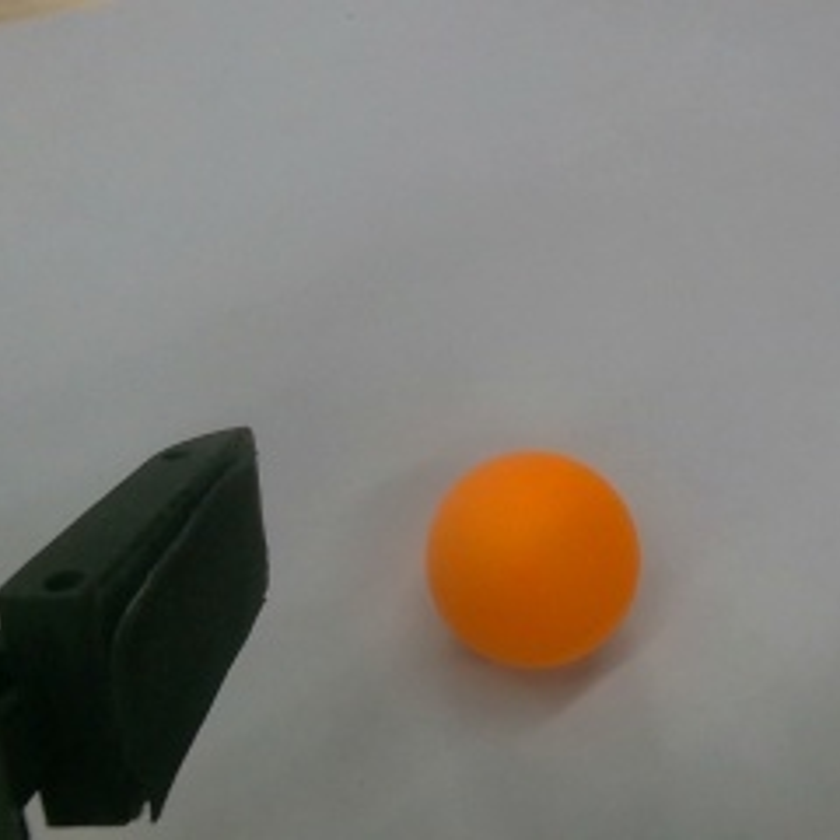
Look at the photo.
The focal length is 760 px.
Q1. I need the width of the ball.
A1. 38 mm

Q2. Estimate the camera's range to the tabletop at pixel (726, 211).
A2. 230 mm

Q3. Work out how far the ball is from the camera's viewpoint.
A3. 130 mm

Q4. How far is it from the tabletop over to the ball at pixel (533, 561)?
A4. 147 mm

